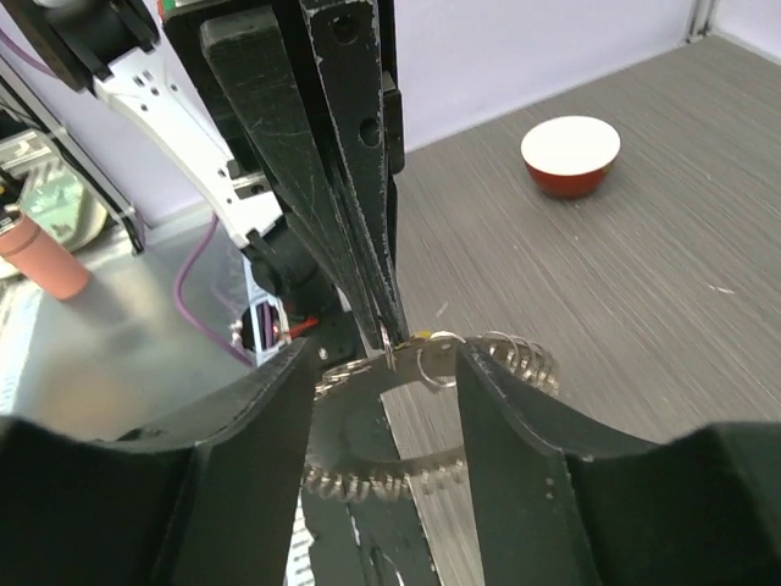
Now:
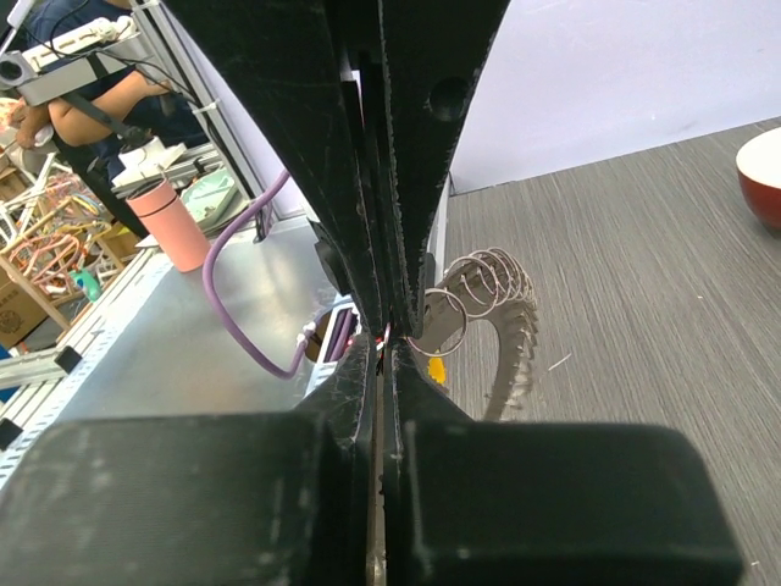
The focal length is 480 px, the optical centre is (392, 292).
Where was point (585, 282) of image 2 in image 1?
[442, 247]
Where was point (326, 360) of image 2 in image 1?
[264, 349]
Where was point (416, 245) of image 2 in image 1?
moved
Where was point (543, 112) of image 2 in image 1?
hidden
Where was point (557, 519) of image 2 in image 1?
on the gripper
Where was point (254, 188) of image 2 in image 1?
[117, 199]
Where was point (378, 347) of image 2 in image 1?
moved
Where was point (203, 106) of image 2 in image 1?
[50, 132]
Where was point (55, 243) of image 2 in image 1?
out of view
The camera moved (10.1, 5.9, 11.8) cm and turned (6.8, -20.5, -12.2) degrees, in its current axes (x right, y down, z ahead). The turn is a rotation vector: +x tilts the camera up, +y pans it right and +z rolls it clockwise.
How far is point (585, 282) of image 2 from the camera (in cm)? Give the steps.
Match in image 1: (442, 247)
Lens distortion: small
With the camera's turn undone = (442, 247) rotated by (-6.8, 20.5, 12.2) degrees = (632, 335)
Parallax in y = 335 − 282 = 53 px
Pixels from centre = 335 − 292 = 43 px
Depth = (focal length × move down − pixels from centre × move ahead) / parallax = (480 × 5.9 − 43 × 11.8) / 53 = (2832 − 507.4) / 53 = 2324.6 / 53 = 43.9 cm
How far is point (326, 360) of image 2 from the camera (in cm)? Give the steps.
Match in image 1: (264, 349)
Lens distortion: small
With the camera's turn undone = (264, 349) rotated by (-6.8, 20.5, 12.2) degrees = (422, 395)
Parallax in x = 422 − 326 = 96 px
Pixels from centre = 422 − 392 = 30 px
Depth = (focal length × move right − pixels from centre × move ahead) / parallax = (480 × 10.1 − 30 × 11.8) / 96 = (4848 − 354) / 96 = 4494 / 96 = 46.8 cm
